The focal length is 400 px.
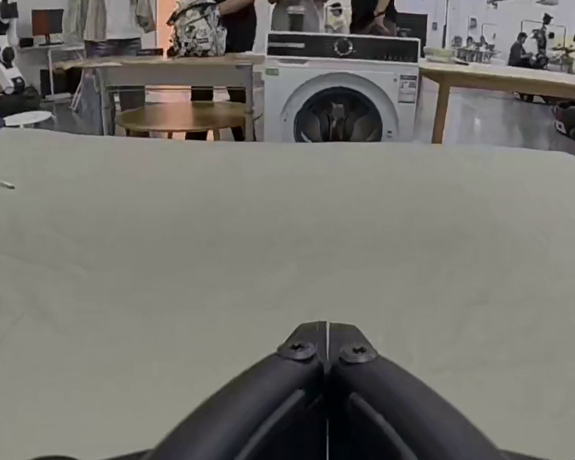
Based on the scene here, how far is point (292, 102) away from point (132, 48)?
1174 millimetres

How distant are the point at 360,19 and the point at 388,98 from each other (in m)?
0.909

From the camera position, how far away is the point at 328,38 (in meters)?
1.319

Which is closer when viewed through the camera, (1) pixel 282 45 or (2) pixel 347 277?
(2) pixel 347 277

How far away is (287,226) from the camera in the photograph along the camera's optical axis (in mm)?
578

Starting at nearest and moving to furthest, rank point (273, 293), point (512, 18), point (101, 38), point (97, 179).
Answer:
point (273, 293)
point (97, 179)
point (101, 38)
point (512, 18)

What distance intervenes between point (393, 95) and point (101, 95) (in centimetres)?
142.3

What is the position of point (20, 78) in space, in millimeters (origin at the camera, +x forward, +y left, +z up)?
(3183, 2674, 1328)

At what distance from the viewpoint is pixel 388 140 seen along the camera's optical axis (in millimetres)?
1484

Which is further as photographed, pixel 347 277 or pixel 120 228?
pixel 120 228

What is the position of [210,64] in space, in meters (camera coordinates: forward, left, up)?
(1.494, 0.325, 0.656)

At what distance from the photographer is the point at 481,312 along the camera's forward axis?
1.297ft

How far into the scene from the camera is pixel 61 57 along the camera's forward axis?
15.659ft

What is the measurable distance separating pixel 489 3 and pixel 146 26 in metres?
7.047

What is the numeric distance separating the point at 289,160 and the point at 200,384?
1.966 feet

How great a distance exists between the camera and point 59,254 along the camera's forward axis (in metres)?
0.487

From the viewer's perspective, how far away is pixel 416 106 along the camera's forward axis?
1.405 metres

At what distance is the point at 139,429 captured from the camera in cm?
28.4

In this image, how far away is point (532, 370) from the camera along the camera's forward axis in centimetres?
31.3

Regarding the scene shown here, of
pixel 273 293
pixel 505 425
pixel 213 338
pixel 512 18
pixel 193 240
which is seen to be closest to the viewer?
pixel 505 425

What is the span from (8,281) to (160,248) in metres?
0.207

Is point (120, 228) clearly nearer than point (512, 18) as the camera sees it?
Yes

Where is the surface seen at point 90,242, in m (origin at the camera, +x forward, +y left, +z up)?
(0.520, 0.273, -0.027)
